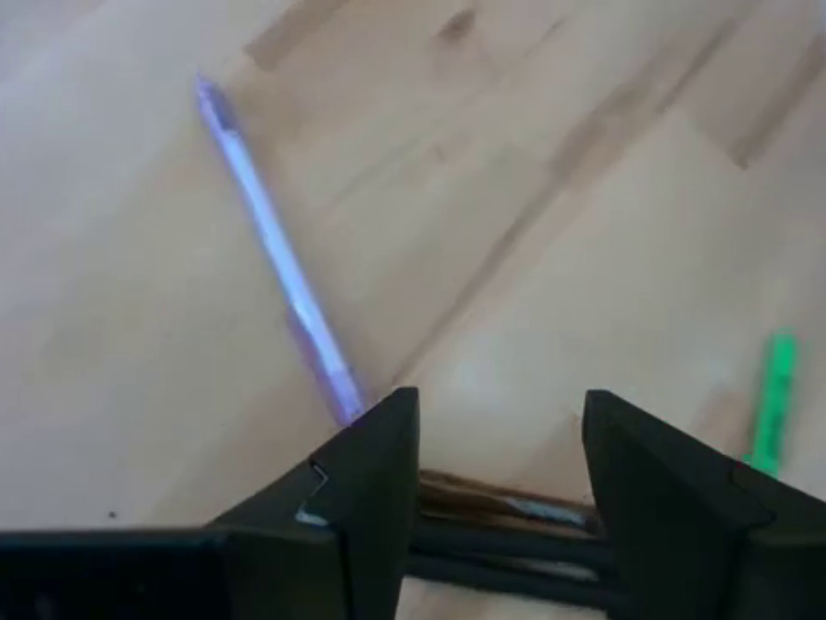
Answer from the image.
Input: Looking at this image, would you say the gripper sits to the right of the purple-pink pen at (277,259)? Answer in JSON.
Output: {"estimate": true}
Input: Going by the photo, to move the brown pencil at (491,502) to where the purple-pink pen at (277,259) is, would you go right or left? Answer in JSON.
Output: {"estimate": "left"}
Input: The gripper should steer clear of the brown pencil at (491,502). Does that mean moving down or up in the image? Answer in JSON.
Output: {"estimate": "up"}
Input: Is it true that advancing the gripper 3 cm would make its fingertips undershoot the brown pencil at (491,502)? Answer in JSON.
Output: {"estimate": true}
